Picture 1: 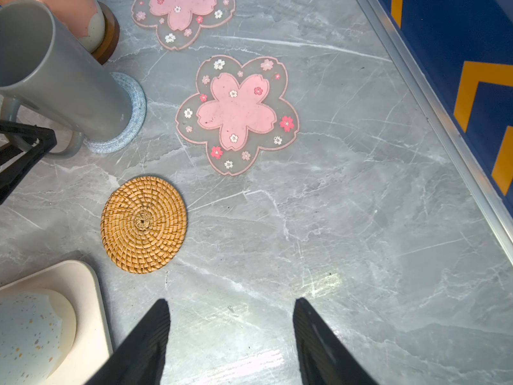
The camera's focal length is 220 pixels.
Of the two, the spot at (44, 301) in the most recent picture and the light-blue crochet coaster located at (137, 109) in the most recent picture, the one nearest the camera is the spot at (44, 301) in the most recent picture.
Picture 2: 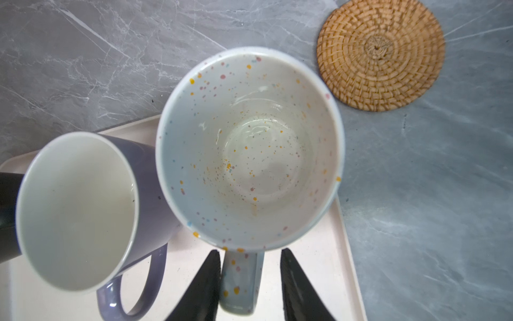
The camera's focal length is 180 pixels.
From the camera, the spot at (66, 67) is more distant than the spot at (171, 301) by 0.052 m.
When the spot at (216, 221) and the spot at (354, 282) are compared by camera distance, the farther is the spot at (354, 282).
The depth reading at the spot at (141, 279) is 0.187 m.
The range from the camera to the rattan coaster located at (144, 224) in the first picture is 0.245 m.
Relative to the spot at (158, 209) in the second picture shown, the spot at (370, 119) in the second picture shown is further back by 0.053 m.
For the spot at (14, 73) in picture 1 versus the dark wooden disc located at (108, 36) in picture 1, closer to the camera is the spot at (14, 73) in picture 1.
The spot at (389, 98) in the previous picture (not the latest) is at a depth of 0.274 m.
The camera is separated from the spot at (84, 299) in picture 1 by 0.234 m.
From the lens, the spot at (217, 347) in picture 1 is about 0.232 m away.
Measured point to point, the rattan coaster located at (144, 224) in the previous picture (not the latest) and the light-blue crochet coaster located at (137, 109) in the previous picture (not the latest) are 0.141 m apart.
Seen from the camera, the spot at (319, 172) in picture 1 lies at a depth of 0.260 m.
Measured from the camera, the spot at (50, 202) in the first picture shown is 0.254 m away.
